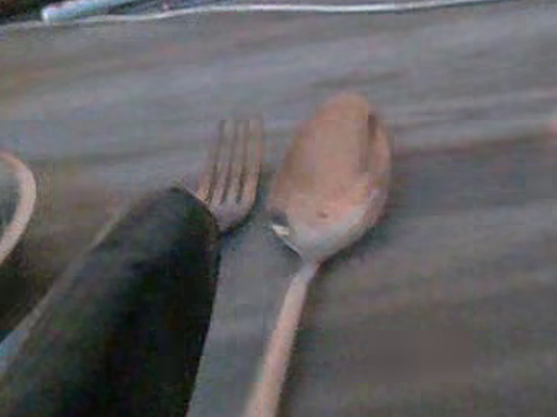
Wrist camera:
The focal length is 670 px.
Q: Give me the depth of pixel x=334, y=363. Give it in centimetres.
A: 14.9 centimeters
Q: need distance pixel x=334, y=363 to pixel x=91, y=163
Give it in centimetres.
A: 15.1 centimeters
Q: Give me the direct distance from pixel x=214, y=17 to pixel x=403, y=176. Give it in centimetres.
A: 24.0 centimeters
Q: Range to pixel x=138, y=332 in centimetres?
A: 7.3 centimeters
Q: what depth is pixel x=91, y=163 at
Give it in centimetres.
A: 26.4 centimeters
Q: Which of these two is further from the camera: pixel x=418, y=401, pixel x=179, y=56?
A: pixel x=179, y=56
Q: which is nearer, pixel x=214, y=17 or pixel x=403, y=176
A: pixel x=403, y=176
